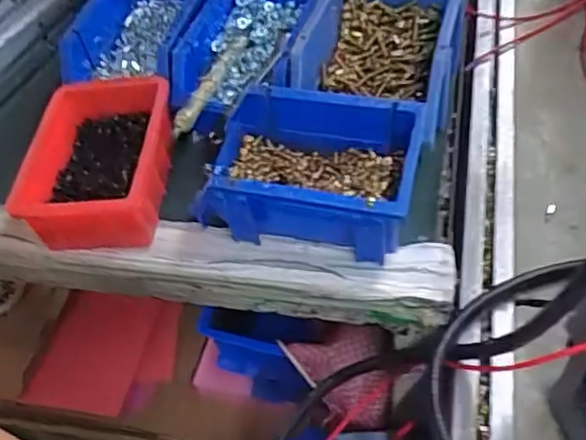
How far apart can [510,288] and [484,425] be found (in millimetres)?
105

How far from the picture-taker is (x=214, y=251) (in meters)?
0.48

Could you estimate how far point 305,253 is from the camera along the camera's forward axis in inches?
18.68

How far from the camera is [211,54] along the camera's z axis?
57.3 cm

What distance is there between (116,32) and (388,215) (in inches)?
14.33

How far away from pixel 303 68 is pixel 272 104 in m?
0.07

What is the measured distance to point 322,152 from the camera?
50.4 cm

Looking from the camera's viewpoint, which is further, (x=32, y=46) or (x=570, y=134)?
(x=32, y=46)

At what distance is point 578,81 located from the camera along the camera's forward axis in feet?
1.96

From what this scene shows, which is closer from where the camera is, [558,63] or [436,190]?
[436,190]

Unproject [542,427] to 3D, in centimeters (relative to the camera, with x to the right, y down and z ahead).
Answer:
(16.5, 13.7, 40.0)

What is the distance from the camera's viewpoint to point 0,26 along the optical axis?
67.5 centimetres

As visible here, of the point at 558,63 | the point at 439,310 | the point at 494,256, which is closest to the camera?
the point at 439,310

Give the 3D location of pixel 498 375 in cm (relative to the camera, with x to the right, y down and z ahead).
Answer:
(13.8, 10.4, 40.9)

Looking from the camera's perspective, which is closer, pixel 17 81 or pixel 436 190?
pixel 436 190

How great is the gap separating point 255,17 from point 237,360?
358 millimetres

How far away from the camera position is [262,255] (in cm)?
47.8

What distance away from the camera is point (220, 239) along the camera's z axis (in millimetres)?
493

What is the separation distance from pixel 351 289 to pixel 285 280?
0.162ft

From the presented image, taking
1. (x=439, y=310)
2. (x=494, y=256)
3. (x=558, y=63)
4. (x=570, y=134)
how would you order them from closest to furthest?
1. (x=439, y=310)
2. (x=494, y=256)
3. (x=570, y=134)
4. (x=558, y=63)

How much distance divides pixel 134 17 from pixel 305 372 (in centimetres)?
38.8

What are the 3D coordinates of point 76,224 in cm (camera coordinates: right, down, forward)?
(-15.6, 0.4, 46.7)

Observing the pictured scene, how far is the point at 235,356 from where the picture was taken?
0.69m
